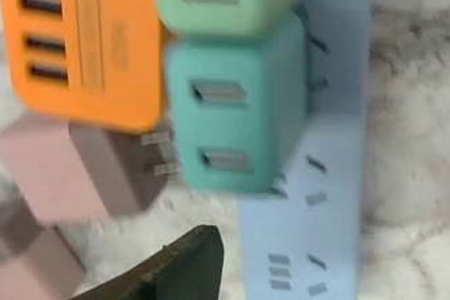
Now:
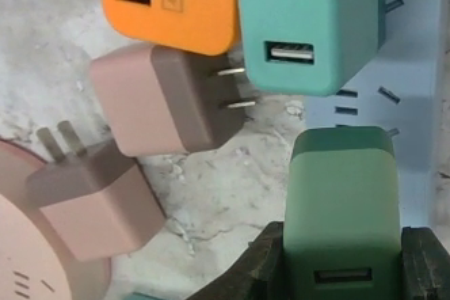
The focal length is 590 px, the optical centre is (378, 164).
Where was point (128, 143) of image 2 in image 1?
[44, 210]
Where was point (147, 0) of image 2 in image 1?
[63, 80]
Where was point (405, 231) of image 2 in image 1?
moved
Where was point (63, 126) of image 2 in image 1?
out of view
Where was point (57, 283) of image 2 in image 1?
out of view
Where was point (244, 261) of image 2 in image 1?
on the gripper
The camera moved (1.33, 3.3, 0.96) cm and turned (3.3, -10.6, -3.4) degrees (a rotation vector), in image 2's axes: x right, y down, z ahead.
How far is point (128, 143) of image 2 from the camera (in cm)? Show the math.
Same point in image 1: (44, 210)
Lens distortion: small
Without the rotation = (44, 210) rotated by (-3.3, 10.6, 3.4) degrees = (172, 224)
Parallax in y = 224 - 143 = 81 px
Pixels from centre = 224 - 164 = 60 px
Depth = (focal length * move down - pixels from centre * move ahead) / parallax = (590 * 3.3 - 60 * 0.96) / 81 = (1947 - 57.6) / 81 = 1889.4 / 81 = 23.3 cm
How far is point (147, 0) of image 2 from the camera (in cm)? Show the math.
Same point in image 1: (63, 80)
Lens distortion: small
Without the rotation = (63, 80) rotated by (-3.3, 10.6, 3.4) degrees = (198, 105)
Parallax in y = 105 - 0 = 105 px
Pixels from centre = 105 - 164 = -59 px
Depth = (focal length * move down - pixels from centre * move ahead) / parallax = (590 * 3.3 - (-59) * 0.96) / 105 = (1947 - (-56.64)) / 105 = 2003.64 / 105 = 19.1 cm
